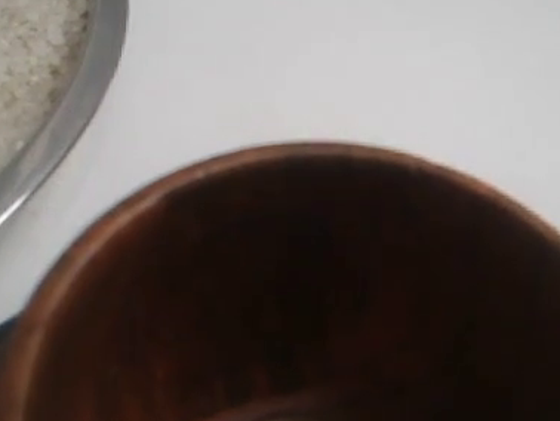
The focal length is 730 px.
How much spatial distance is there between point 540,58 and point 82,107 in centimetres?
15.5

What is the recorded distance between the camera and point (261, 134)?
20.5 cm

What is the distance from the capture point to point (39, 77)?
17.3 cm

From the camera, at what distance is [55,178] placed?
0.617ft

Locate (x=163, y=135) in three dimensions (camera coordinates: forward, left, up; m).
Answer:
(0.201, 0.032, 0.021)

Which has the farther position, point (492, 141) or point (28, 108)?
point (492, 141)

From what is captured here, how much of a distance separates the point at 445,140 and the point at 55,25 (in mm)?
110

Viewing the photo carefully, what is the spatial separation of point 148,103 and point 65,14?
3.4 centimetres

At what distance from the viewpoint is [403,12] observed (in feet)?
0.822

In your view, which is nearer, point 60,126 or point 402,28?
point 60,126

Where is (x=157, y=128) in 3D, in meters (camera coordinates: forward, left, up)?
(0.203, 0.034, 0.023)

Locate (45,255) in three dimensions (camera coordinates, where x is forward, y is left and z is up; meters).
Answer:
(0.173, 0.054, -0.010)

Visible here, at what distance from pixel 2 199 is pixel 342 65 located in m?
0.121

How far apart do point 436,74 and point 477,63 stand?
1.7 centimetres

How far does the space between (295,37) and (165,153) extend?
0.066 m

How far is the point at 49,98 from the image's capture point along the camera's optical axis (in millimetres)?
168

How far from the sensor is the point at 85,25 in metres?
0.183

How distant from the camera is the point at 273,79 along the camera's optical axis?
0.221 metres

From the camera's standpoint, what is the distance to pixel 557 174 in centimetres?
20.5

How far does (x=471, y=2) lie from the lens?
25.8cm

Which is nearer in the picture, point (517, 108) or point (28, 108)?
point (28, 108)
